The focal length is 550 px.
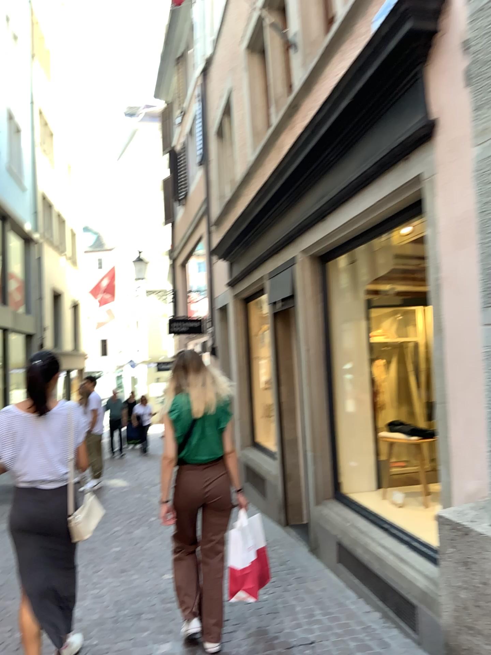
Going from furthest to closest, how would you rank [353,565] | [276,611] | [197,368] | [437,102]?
1. [353,565]
2. [276,611]
3. [197,368]
4. [437,102]

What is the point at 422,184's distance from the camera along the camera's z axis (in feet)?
9.08

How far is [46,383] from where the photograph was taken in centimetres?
274

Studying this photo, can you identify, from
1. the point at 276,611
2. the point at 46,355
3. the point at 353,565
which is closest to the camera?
the point at 46,355

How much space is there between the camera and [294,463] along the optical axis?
4.85 m

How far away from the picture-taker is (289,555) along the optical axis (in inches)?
174

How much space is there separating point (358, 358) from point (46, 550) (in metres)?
2.78

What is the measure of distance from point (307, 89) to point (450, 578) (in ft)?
12.0

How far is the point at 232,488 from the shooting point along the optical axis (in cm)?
313

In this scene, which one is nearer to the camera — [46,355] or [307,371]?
[46,355]

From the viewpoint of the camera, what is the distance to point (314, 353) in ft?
14.9

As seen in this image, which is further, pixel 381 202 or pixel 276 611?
pixel 276 611

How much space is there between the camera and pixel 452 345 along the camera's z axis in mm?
2480

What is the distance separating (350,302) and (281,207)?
1054 mm

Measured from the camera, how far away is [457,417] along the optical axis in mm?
2416

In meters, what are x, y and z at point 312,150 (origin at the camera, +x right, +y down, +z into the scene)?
(0.48, -1.28, 4.02)

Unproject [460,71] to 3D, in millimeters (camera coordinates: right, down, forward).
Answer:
(942, -1118, 2410)

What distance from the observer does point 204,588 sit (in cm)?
304

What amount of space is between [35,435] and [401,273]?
3311mm

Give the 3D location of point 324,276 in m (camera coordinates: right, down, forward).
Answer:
(0.65, -0.41, 4.58)

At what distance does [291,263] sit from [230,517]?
2361 millimetres

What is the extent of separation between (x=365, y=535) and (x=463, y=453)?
1.48 m
